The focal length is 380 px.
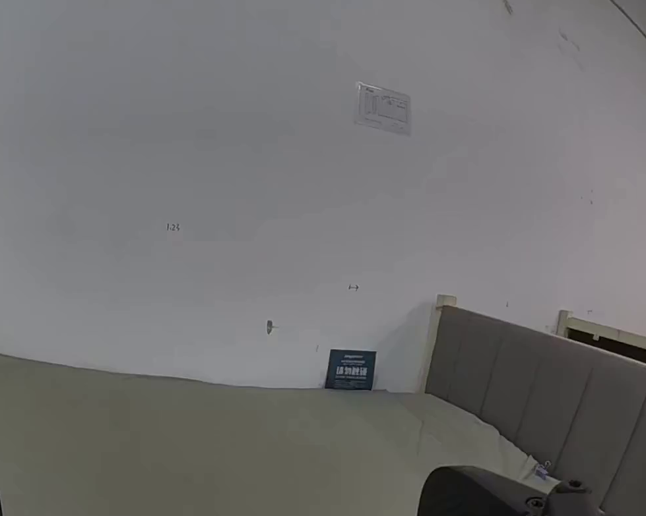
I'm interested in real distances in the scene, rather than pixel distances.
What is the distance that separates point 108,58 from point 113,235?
0.610 m

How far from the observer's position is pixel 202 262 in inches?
44.04

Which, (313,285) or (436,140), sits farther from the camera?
(436,140)

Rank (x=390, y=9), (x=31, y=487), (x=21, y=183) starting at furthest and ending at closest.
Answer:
1. (x=390, y=9)
2. (x=21, y=183)
3. (x=31, y=487)

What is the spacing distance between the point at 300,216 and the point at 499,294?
36.70 inches

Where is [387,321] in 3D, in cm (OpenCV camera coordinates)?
(23.7, 22.1, 134.0)

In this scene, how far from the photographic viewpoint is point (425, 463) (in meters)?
0.744

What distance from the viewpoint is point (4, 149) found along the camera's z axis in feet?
2.889

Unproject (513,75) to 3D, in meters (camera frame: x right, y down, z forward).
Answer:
(0.955, -0.848, 1.555)

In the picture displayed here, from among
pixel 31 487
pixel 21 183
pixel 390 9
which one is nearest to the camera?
pixel 31 487

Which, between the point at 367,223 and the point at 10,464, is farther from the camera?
the point at 367,223

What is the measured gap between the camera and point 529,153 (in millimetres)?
1579

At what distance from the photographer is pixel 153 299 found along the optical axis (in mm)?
1069

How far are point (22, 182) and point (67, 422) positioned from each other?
80.3 cm

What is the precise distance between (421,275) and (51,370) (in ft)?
4.249

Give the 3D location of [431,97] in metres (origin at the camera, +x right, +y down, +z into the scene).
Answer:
(0.455, -0.621, 1.387)

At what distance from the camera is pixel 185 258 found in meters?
1.101

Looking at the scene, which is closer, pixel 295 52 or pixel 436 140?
pixel 295 52

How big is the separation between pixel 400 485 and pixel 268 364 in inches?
25.85

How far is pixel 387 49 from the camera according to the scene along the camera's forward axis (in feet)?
4.335

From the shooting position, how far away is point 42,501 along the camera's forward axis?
0.364m

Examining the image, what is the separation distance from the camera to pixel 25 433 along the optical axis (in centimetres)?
51.0

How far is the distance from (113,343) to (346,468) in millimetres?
804
